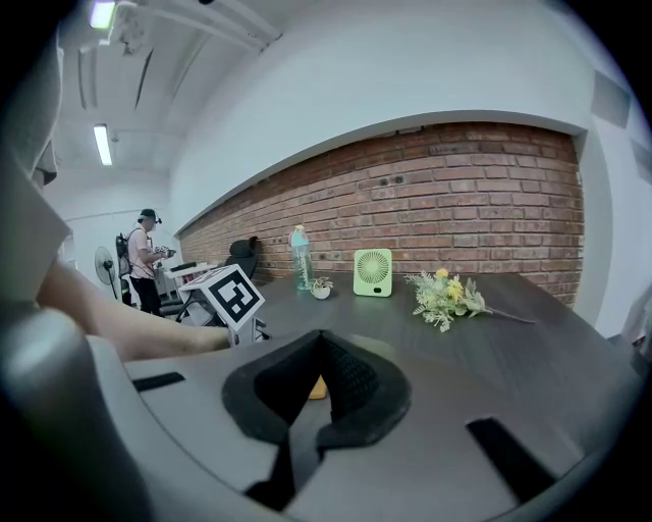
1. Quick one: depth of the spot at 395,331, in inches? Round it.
Roughly 13 in from the viewpoint.
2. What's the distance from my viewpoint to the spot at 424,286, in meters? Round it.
It's about 0.36 m away.
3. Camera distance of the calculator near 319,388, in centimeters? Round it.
19 cm.
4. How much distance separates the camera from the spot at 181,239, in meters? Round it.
It's roughly 2.79 m from the lens.
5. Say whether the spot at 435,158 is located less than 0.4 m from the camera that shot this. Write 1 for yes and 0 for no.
0
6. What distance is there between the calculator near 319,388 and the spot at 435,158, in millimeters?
It comes to 879 mm.
